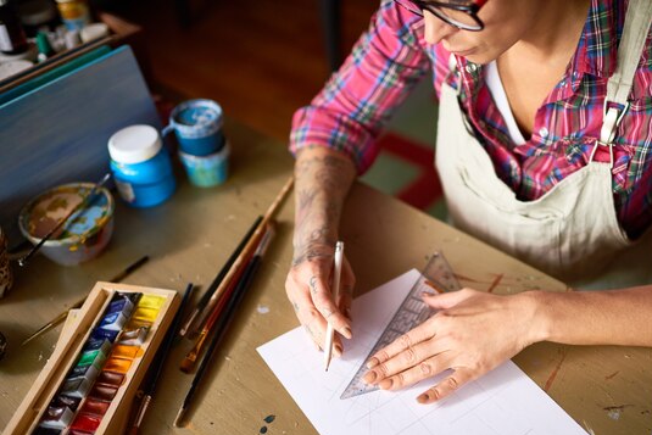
- the white pencil at pixel column 335, row 296 range from camera: 78.5 centimetres
- nearer to lens (point column 223, row 357 / point column 491, row 152): point column 223, row 357
- the paintbrush at pixel column 226, row 319 distance to camera: 78.5 centimetres
- point column 556, row 260 camera depth: 94.9 centimetres
- point column 257, row 254 z distance from camera: 85.2 centimetres
